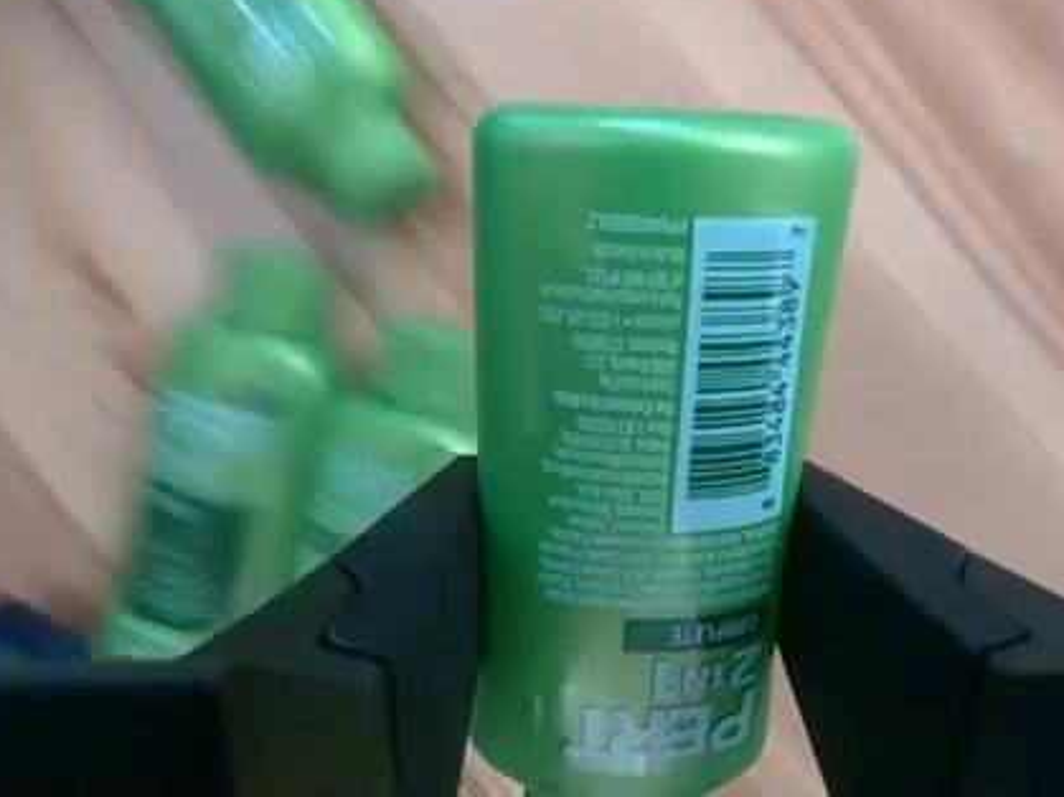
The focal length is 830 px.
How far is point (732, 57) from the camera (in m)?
0.168
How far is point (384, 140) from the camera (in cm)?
16.3
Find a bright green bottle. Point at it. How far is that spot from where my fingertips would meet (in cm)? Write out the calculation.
Where the fingertips would meet: at (635, 483), depth: about 10.9 cm
Bright green bottle: at (653, 394), depth: about 7.7 cm
Ahead = object depth - fingertip depth = 7.7 - 10.9 = -3.2 cm
Right of the fingertips: about -0.1 cm
Down from the fingertips: about -1.4 cm
Straight-line distance = sqrt(ahead^2 + right^2 + down^2) = sqrt((-3.2)^2 + (-0.1)^2 + (-1.4)^2) = 3.5 cm
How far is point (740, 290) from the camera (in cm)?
7.6
